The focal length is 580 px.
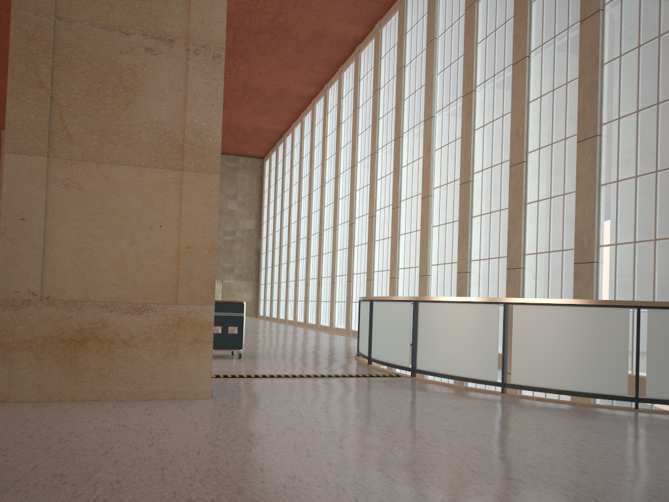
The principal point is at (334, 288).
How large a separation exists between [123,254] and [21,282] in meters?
1.43

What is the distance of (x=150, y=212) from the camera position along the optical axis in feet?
28.9

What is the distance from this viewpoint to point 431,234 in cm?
2536

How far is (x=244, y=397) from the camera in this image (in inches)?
363

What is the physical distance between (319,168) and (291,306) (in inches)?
501

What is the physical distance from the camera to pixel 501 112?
20.6 metres

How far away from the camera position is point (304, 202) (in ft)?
153

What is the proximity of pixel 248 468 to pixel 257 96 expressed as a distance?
4289 centimetres

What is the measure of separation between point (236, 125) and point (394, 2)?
2515 centimetres

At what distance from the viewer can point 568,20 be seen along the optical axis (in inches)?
685

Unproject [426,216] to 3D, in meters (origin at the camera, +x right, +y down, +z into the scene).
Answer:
(4.08, -3.22, 25.54)

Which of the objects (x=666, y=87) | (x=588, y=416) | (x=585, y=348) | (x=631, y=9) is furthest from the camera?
(x=631, y=9)

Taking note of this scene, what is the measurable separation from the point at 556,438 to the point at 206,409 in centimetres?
464

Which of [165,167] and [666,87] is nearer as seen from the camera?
[165,167]

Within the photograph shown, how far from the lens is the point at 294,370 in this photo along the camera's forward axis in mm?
13096

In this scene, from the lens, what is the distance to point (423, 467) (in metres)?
5.57

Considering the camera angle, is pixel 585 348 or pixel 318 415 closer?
pixel 318 415

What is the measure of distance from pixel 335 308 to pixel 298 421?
30.2 meters

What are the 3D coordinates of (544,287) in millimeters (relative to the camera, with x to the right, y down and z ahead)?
(6536, -31, 17990)

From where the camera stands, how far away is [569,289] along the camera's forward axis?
16.9 m

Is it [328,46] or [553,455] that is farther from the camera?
[328,46]

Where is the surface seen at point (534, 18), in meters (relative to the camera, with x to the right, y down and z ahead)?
(6.59, -8.89, 19.02)

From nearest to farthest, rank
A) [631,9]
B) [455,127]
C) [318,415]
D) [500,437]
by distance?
[500,437]
[318,415]
[631,9]
[455,127]
